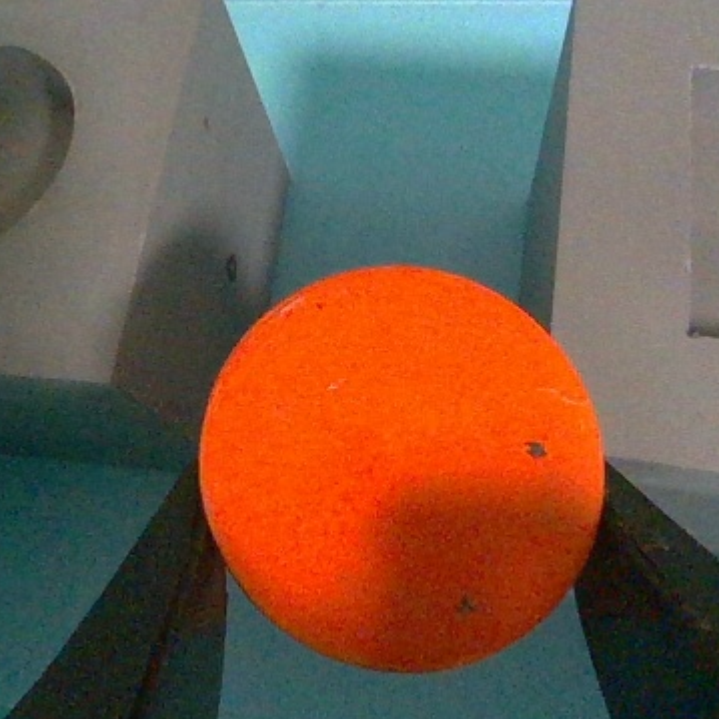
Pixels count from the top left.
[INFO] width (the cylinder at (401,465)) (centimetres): 4.3
